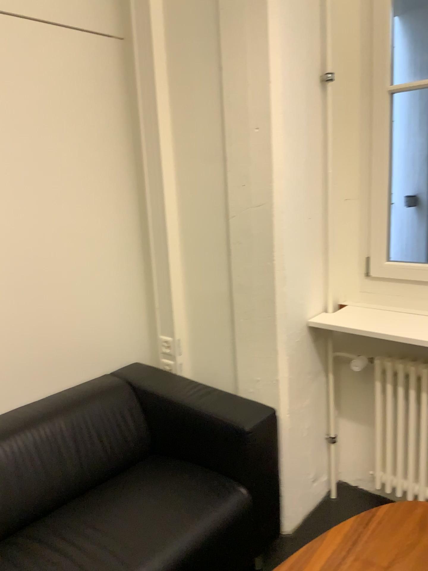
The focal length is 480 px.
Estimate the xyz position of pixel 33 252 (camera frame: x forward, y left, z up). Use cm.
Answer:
(191, 72, 11)

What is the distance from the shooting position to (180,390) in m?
1.98

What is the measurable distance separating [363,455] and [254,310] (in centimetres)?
96

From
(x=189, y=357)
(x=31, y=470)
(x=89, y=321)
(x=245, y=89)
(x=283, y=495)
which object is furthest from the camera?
(x=189, y=357)

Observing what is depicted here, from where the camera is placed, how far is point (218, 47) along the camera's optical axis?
6.07 feet

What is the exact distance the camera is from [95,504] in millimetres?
1729

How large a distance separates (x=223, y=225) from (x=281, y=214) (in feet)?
1.01

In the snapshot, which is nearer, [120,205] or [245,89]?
[245,89]

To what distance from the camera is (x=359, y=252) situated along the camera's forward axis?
2184 millimetres

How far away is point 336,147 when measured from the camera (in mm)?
1990

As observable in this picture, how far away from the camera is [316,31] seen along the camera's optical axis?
1824 millimetres

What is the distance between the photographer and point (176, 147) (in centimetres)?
206

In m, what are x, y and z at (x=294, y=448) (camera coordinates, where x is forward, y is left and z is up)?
(1.97, -0.34, -0.70)

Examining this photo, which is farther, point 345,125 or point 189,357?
point 189,357

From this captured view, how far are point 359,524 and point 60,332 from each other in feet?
4.43

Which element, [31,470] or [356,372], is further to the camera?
[356,372]

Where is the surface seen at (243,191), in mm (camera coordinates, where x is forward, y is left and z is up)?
(1887, -119, 346)

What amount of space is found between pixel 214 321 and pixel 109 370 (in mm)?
555

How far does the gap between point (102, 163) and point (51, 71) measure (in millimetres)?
410

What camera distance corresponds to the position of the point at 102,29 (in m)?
2.07

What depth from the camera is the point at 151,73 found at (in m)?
2.00

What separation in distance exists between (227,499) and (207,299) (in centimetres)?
84

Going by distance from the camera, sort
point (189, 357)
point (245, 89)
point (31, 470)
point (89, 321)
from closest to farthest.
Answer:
1. point (31, 470)
2. point (245, 89)
3. point (89, 321)
4. point (189, 357)
